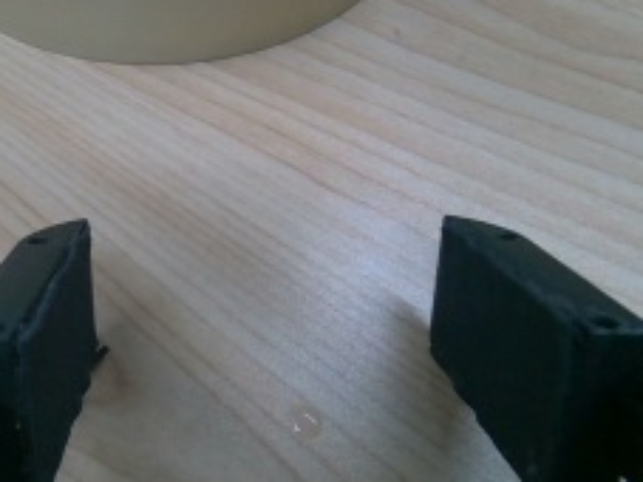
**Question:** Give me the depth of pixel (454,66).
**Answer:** about 14.9 centimetres

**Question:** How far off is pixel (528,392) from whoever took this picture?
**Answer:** about 7.7 centimetres

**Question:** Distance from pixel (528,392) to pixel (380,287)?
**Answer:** about 4.3 centimetres

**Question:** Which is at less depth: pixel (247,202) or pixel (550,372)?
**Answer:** pixel (550,372)

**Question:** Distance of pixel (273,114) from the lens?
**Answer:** about 13.4 centimetres

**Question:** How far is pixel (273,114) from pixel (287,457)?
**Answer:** about 7.1 centimetres

